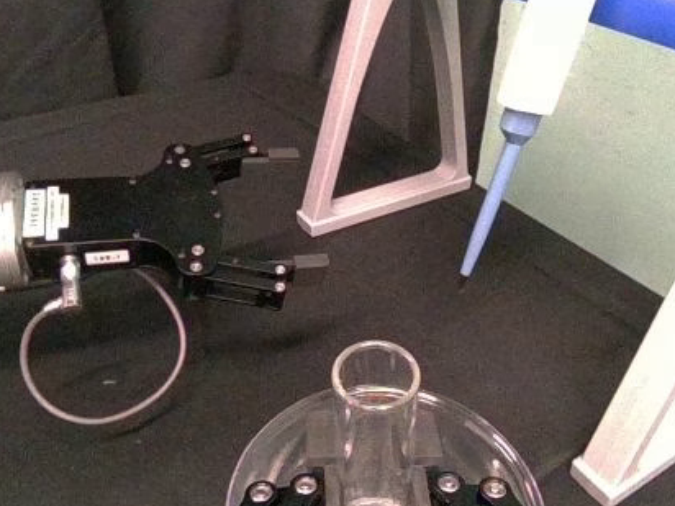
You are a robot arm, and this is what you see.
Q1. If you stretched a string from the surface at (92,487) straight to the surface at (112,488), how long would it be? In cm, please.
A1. 1.0

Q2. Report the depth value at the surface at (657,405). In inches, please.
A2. 11.7

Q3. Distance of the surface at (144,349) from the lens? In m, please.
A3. 0.407

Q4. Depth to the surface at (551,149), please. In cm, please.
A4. 87.9

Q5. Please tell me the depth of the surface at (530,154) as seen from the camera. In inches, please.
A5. 35.9

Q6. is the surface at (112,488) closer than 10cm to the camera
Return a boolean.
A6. False

